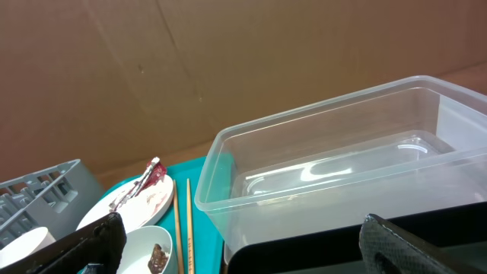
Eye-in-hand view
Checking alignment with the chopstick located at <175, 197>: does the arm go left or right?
I'm going with left.
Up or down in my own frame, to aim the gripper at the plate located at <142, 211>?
Shift down.
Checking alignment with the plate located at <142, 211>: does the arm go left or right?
I'm going with left.
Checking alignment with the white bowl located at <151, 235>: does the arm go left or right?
I'm going with left.
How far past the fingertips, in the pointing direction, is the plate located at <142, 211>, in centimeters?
27.6 cm along the approach axis.
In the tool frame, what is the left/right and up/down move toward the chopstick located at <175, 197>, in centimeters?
You'd move 12.4 cm left and 22.1 cm down.
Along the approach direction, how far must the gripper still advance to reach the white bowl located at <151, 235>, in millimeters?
Estimated 174 mm.
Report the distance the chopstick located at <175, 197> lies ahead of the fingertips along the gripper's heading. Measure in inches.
Looks like 11.6 in.
